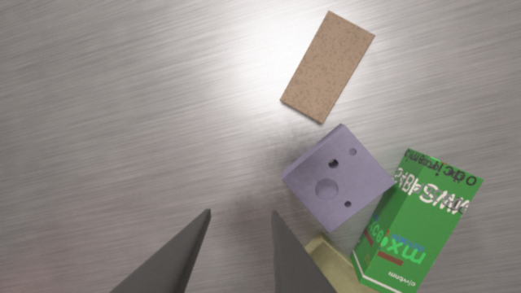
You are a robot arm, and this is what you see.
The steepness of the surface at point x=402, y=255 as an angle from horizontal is 0 degrees.
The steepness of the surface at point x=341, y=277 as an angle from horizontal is 0 degrees.
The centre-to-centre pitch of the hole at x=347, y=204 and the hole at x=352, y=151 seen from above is 1.7 in.
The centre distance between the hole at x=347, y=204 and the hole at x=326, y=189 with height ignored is 0.8 in.
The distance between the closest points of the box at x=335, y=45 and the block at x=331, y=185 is 0.4 in.
